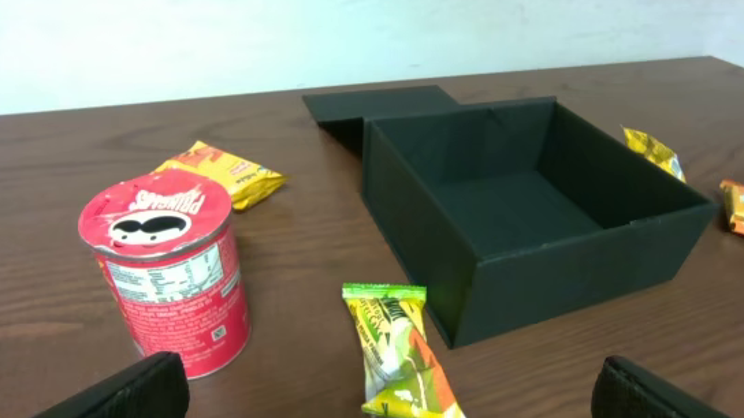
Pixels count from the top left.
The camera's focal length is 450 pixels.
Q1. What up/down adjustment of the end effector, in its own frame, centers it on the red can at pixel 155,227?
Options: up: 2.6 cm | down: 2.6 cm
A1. down: 2.6 cm

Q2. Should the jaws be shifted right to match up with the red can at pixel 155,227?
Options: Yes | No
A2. No

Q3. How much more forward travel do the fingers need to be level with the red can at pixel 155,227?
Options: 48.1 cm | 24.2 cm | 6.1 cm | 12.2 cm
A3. 12.2 cm

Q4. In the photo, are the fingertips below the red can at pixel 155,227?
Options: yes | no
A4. yes

